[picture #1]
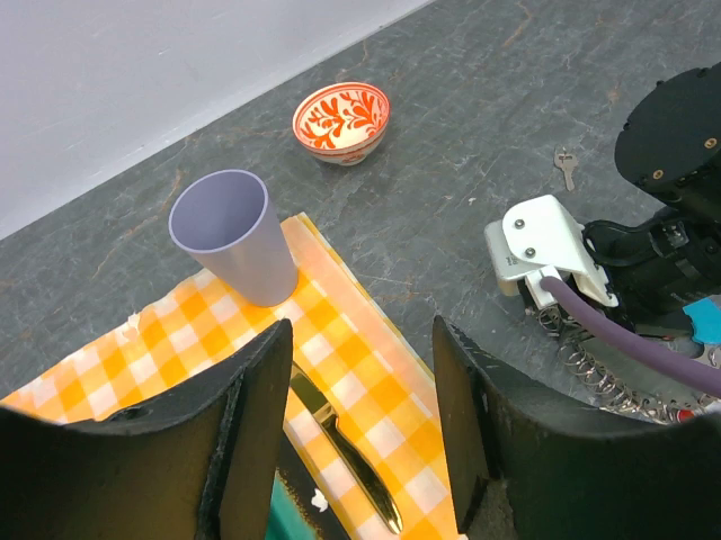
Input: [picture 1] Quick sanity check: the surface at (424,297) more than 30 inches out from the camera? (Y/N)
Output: N.
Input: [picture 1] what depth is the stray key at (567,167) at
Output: Roughly 19.1 inches.
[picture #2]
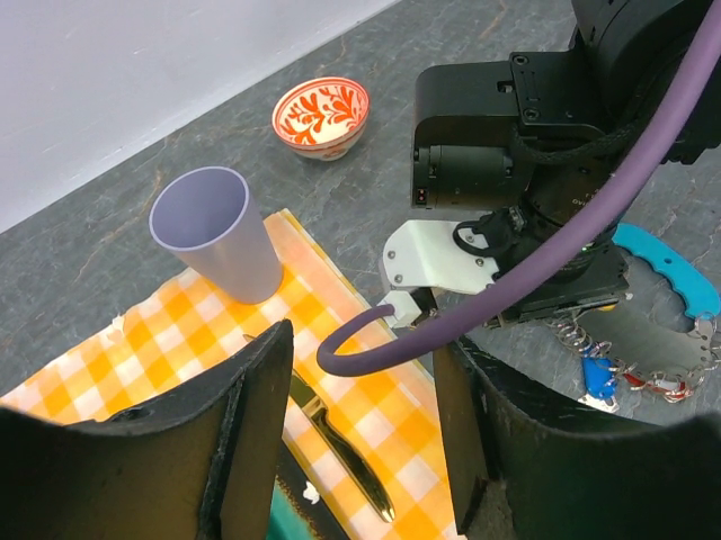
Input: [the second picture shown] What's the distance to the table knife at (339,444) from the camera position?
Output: About 14.6 inches.
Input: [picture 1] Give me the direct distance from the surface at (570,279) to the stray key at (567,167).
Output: 11.4 inches or so.
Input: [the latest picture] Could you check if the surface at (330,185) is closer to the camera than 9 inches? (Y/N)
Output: N.
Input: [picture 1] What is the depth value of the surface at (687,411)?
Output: Close to 13.6 inches.
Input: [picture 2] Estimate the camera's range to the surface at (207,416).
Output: 2.8 inches, roughly.
